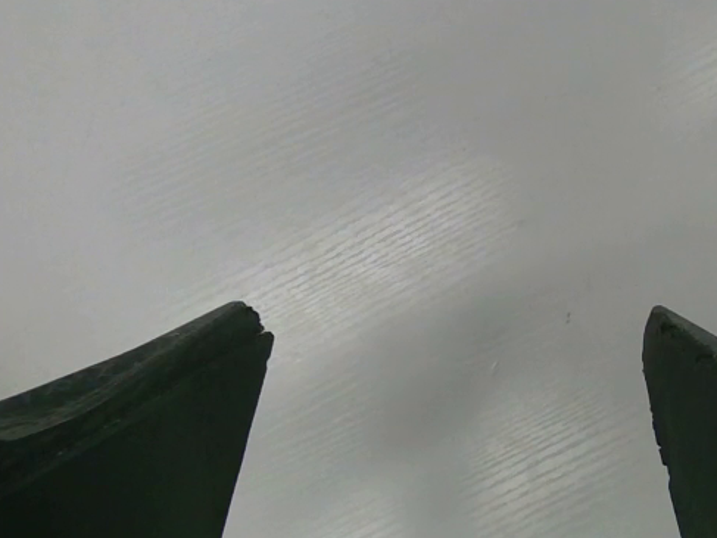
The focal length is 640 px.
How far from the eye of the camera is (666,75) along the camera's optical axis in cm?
29.2

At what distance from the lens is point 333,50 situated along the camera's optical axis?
1.032ft

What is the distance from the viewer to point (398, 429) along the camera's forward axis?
30.4cm

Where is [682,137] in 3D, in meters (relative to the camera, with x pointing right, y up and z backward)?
(0.158, 0.064, -0.289)

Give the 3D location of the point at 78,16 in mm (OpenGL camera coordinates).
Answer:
(-134, 123, -332)

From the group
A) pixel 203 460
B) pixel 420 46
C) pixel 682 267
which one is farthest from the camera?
pixel 420 46

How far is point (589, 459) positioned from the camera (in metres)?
0.291

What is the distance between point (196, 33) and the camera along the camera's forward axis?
324 mm

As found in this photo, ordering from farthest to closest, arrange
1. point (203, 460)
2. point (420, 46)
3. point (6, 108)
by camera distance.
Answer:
point (6, 108) → point (420, 46) → point (203, 460)

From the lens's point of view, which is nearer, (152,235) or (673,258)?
(673,258)

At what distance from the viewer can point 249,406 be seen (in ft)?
0.483

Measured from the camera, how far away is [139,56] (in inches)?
12.87

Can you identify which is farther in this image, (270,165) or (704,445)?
(270,165)

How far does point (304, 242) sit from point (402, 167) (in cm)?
5.9

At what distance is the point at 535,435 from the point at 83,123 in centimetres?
26.2

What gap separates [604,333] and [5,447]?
26.5 centimetres

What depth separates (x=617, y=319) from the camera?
291 mm

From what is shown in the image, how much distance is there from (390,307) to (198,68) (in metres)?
0.149

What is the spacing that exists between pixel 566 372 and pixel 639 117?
13.0 centimetres

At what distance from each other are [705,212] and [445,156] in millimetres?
130

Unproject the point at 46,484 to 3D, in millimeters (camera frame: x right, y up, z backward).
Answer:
(-36, -25, -83)

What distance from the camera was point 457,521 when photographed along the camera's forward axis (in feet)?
0.978

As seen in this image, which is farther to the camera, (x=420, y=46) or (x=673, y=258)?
(x=420, y=46)
